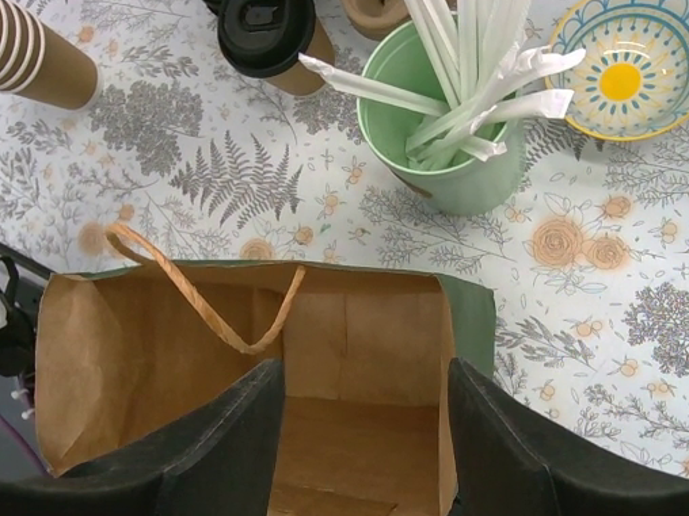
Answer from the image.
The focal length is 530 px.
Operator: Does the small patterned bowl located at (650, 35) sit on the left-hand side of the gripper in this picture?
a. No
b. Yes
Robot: a
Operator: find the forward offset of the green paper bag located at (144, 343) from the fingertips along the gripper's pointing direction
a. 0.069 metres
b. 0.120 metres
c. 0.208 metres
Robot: b
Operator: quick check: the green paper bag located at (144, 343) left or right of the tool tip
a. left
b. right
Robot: a
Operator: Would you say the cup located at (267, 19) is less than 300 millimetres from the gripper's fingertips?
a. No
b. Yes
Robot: a
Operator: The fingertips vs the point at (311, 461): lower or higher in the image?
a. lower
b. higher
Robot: b
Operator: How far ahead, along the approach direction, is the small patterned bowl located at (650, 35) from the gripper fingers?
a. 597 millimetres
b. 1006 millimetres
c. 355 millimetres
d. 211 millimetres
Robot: c
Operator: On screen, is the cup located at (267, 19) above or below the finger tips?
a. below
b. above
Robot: b
